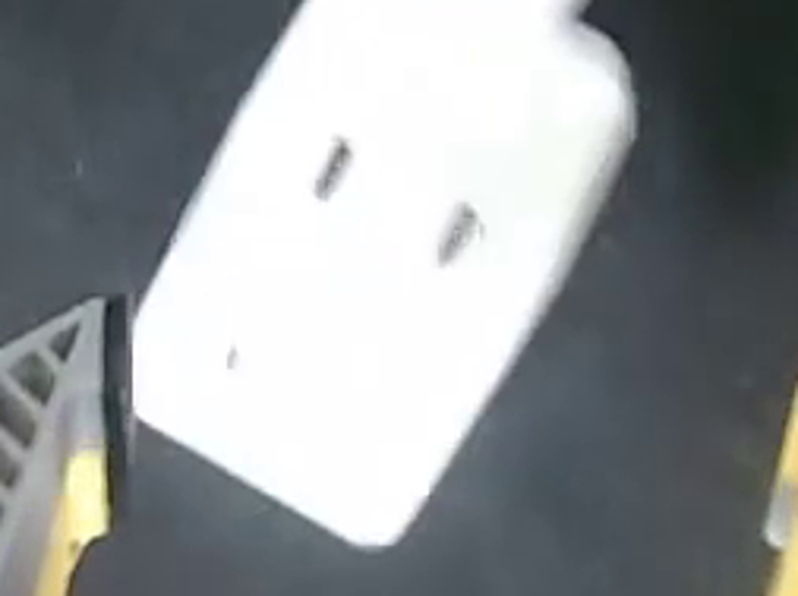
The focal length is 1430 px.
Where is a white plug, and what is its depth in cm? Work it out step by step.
Pixel: (392, 212)
Endpoints: (239, 108), (556, 291)
Apparent span = sqrt((556 - 239)^2 + (291 - 108)^2) = 366 px
True span ≈ 3.2 cm
Distance = focal length * true span / apparent span = 1430 * 3.2 / 366 = 12.5 cm
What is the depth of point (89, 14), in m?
0.145
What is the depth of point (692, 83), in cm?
13.2
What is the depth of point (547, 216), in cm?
12.4
